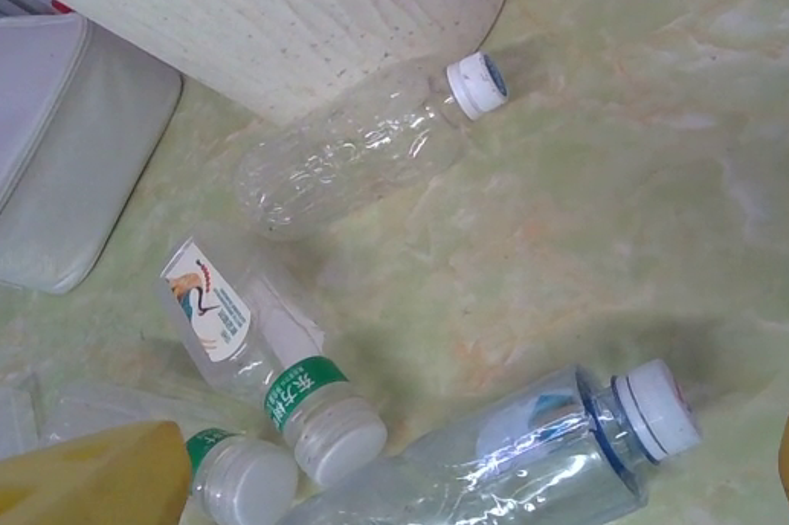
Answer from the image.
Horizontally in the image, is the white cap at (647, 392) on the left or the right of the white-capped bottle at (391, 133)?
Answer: right
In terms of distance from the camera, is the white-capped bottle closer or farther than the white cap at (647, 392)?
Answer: farther
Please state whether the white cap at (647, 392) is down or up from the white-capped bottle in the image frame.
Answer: down
